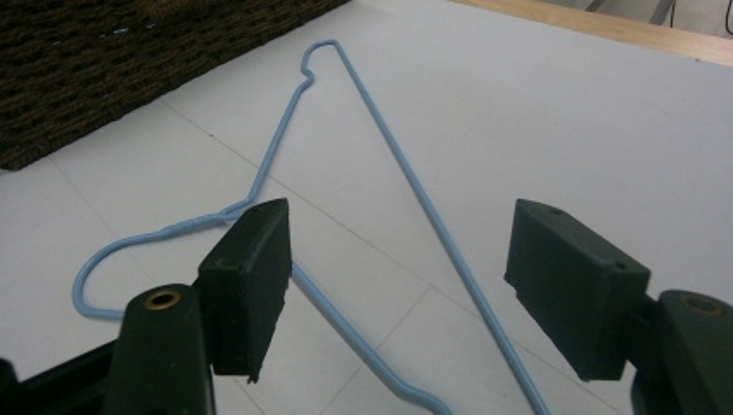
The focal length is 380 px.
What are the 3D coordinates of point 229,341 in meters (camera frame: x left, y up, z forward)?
(0.026, -0.025, 0.070)

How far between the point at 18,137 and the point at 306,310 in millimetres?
250

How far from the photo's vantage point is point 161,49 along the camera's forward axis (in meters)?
0.31

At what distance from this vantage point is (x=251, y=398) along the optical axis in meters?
0.16

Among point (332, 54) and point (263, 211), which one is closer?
point (263, 211)

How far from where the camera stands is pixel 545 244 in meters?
0.08

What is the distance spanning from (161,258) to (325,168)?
0.364ft

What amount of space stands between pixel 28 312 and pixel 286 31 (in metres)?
0.32

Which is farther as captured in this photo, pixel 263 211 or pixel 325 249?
pixel 325 249

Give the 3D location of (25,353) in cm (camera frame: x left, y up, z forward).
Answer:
(16.3, -7.0, 17.9)

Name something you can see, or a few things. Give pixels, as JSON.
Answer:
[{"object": "flat hanger", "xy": [389, 163]}]

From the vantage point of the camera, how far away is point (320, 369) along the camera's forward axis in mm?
164

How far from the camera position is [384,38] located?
36.5 cm

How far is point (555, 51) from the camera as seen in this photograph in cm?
32.5

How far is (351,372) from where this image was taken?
162 millimetres

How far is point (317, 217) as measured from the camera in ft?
0.73

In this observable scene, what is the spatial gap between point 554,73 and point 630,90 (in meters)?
0.06
